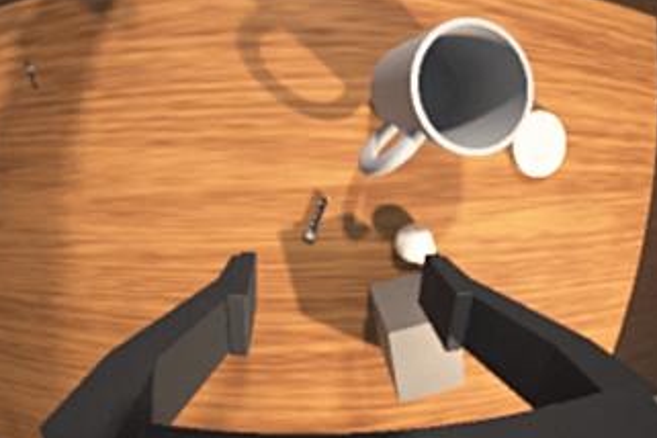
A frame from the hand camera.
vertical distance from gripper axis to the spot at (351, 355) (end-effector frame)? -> I'd say 14.3 cm down.
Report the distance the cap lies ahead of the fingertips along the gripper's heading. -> Around 13.6 cm forward.
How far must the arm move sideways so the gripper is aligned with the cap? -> Roughly 17.3 cm right for the cap.
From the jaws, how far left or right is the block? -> It's 5.9 cm right.
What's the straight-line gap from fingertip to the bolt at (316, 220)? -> I estimate 14.0 cm.
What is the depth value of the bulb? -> It's roughly 27.7 cm from the lens.
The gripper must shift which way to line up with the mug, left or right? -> Right.
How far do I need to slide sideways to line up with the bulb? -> I'd say 6.7 cm right.
